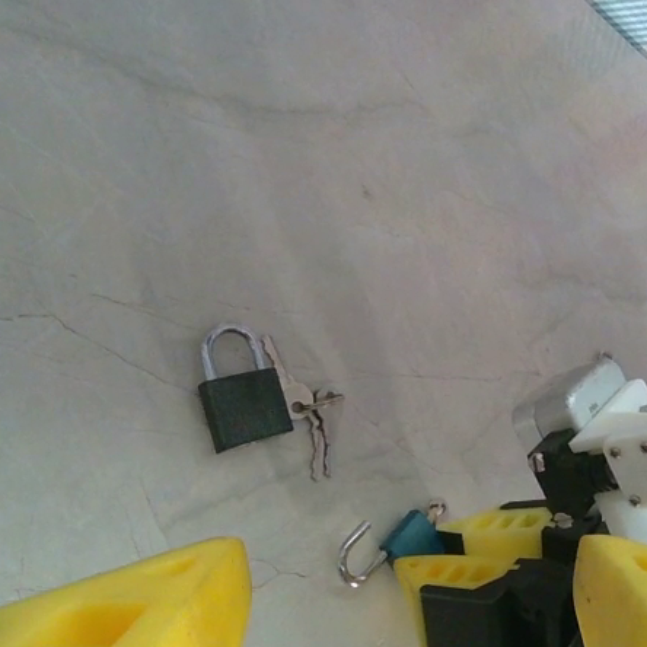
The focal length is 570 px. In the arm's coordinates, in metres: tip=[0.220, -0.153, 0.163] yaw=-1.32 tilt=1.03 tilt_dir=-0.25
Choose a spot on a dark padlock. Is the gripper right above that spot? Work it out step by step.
Dark padlock: pixel (245, 407)
Where the gripper would land: (144, 580)
Error right in the image ≈ 0.023 m
Error up in the image ≈ 0.063 m
Image right, in the arm's axes = (cos(yaw), sin(yaw)) = (cos(-1.32), sin(-1.32)) = (0.248, -0.969)
Image up, in the arm's axes = (-sin(yaw), cos(yaw)) = (0.969, 0.248)
Move = error right · image right + error up · image up = 0.023 · (0.248, -0.969) + 0.063 · (0.969, 0.248) = (0.067, -0.007) m
Goal = tip + move = (0.220, -0.153) + (0.067, -0.007) = (0.287, -0.160) m
Distance to move = √(0.067² + (-0.007)²) = 0.067 m
Lined up (within 0.02 m)? 0.067 ≥ 0.02, so no
